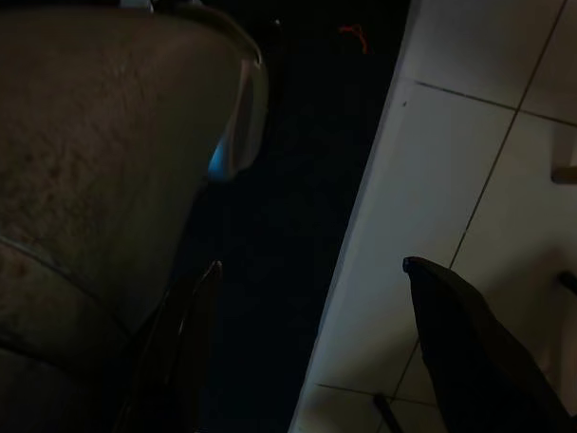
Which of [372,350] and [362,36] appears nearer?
[362,36]

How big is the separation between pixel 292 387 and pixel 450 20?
2.523 ft

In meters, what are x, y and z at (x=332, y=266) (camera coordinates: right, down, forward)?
(0.087, 0.098, 0.762)

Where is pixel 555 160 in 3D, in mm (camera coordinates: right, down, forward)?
(504, -105, 730)

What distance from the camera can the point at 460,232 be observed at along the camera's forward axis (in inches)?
30.09

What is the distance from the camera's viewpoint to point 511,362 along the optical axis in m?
0.07

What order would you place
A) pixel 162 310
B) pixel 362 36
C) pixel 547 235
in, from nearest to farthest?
pixel 162 310, pixel 362 36, pixel 547 235

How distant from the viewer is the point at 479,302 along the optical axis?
0.08 metres

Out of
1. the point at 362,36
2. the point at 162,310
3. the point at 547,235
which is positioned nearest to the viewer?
the point at 162,310

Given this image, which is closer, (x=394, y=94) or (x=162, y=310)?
(x=162, y=310)

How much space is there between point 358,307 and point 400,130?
0.36 meters

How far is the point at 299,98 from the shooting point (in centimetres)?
65.3

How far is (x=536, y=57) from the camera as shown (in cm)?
66.4

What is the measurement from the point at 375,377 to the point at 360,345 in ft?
0.31

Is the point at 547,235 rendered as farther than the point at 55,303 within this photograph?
Yes

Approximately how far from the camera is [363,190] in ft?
2.36

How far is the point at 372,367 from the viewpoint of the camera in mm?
844

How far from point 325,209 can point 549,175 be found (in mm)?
436

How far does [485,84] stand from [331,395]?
70.1cm

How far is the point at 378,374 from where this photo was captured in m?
0.85

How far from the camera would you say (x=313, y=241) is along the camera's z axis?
2.439 ft

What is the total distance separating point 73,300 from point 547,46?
2.665 feet

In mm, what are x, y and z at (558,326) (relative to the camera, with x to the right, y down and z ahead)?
(600, 244, 859)
